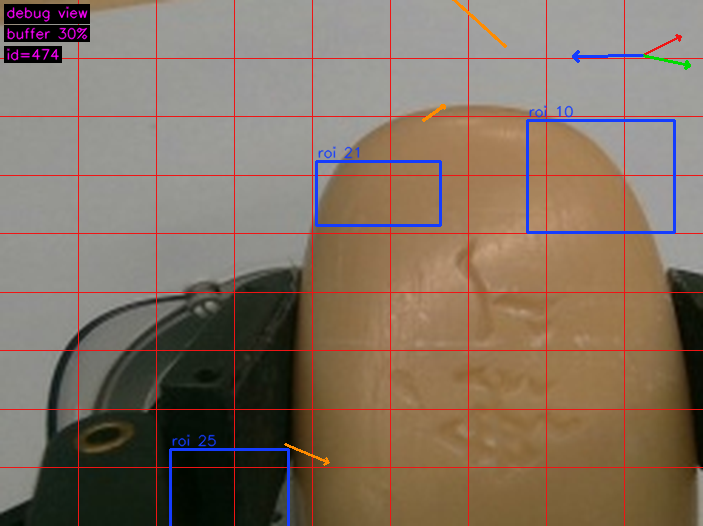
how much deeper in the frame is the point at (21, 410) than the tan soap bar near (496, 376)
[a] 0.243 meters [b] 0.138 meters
[b] 0.138 meters

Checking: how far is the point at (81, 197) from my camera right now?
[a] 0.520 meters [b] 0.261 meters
[b] 0.261 meters

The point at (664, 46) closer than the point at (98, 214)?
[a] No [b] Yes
[a] No

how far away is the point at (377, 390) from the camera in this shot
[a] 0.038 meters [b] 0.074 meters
[b] 0.074 meters

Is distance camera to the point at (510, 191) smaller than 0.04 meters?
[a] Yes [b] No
[b] No

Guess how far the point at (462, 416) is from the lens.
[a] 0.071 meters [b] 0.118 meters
[a] 0.071 meters

